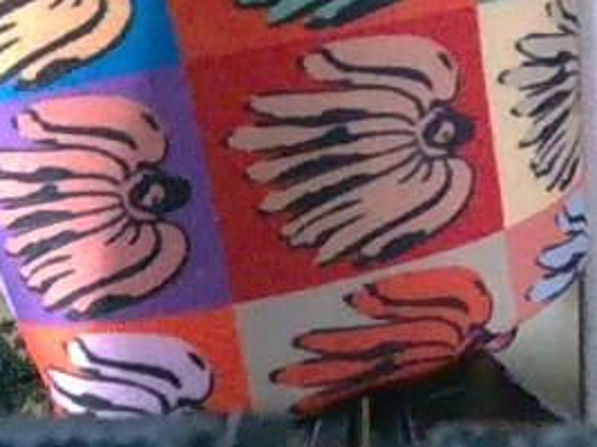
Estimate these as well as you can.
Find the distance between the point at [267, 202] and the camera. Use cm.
8.4

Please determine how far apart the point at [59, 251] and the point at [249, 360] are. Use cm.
1.9

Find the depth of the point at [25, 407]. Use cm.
12.3

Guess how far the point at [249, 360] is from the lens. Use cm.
8.8

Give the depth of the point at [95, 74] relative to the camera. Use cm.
8.2

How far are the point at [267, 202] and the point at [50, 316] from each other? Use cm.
2.2

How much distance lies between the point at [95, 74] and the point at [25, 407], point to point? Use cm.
5.7

